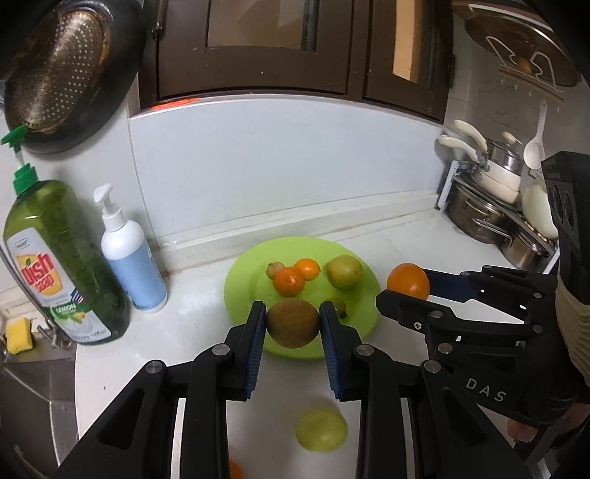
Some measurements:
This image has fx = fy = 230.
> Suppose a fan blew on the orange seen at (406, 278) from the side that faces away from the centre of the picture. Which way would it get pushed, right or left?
left
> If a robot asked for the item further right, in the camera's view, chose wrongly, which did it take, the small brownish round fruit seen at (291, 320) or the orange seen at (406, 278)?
the small brownish round fruit
